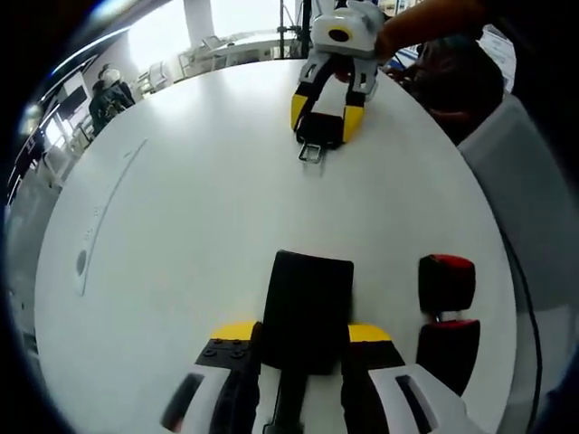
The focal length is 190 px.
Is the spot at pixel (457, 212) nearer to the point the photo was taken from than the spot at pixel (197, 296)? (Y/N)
N.
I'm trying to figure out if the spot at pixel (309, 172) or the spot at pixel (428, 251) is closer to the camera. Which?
spot at pixel (428, 251)
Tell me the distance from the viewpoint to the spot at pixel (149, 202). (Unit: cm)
18
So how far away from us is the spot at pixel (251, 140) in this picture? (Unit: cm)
22
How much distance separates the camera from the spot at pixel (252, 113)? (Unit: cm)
25
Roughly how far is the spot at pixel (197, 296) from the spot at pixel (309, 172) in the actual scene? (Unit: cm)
16
